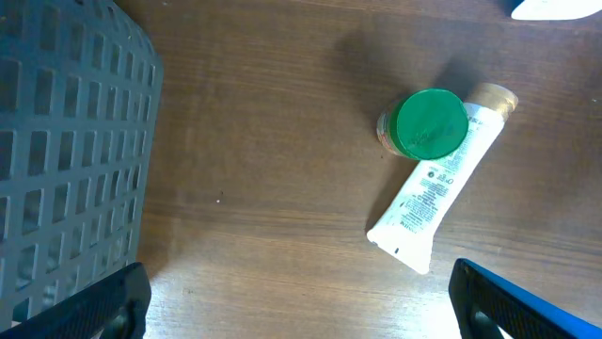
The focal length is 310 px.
Horizontally, the green lid is offset from the gripper to the right.
In the camera picture, the vertical way to aim at the grey basket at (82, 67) is up.
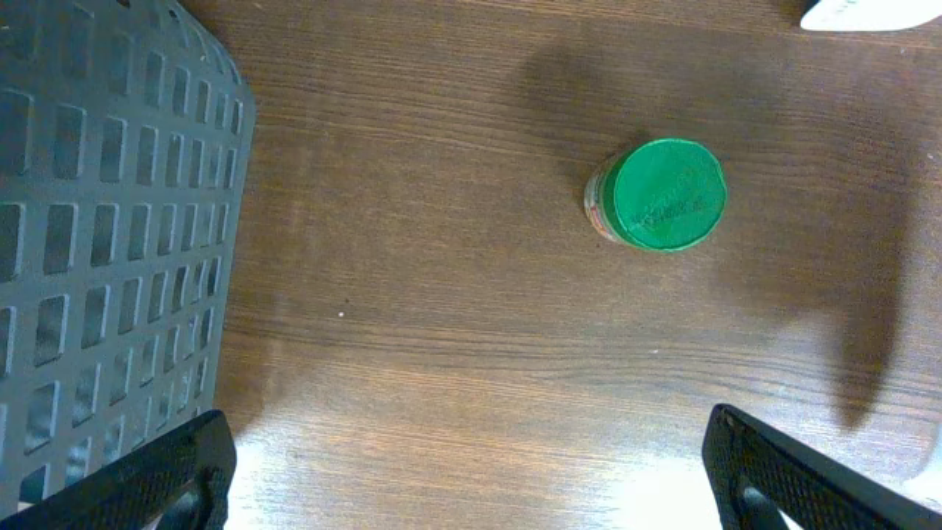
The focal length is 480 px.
Horizontally, the grey basket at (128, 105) is offset from the gripper to the left.
In the camera picture, the vertical way to aim at the grey basket is up.
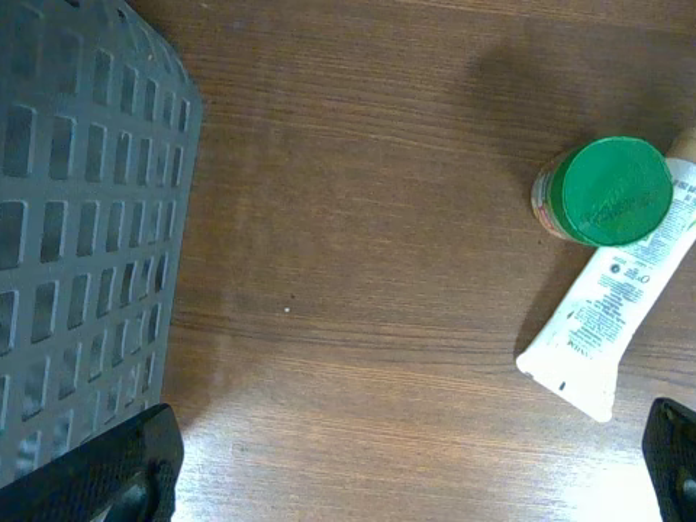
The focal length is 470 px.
Horizontally, the green lid is offset from the gripper to the right.
In the camera picture, the vertical way to aim at the grey basket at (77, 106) is up.
